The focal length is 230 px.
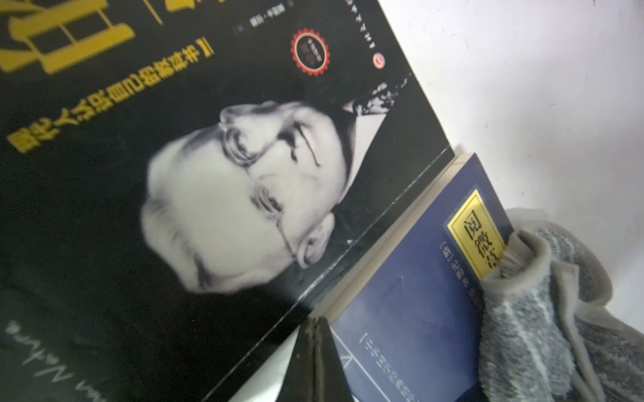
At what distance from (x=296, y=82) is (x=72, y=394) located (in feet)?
0.43

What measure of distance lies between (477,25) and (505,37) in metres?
0.03

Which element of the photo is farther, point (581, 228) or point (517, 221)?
point (581, 228)

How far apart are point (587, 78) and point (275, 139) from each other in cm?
27.0

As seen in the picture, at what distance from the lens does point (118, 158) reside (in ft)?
0.25

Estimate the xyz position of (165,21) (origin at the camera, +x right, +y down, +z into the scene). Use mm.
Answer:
(-57, -61, 82)

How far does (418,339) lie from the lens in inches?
4.48

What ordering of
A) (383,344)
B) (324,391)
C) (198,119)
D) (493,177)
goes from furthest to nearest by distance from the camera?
1. (493,177)
2. (383,344)
3. (198,119)
4. (324,391)

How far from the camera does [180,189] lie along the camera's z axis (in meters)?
0.08

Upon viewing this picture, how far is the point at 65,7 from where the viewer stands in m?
0.07

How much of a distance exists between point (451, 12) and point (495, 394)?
20.3cm

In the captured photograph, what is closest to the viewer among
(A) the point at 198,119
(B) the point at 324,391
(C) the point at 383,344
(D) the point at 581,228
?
(B) the point at 324,391

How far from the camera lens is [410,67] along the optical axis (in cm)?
12.6

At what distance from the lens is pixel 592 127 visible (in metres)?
0.20

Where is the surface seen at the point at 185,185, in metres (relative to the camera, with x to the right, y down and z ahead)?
(-0.051, -0.006, 0.085)

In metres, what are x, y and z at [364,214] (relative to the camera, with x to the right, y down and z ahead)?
(0.020, 0.006, 0.113)

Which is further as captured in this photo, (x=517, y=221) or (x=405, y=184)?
(x=517, y=221)

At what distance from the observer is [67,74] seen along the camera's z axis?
0.234 ft

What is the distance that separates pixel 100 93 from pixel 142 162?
0.078ft

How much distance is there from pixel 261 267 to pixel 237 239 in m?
0.01

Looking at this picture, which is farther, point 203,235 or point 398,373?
point 398,373

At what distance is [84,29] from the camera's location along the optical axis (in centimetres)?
7.3

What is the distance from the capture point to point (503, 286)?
121 millimetres
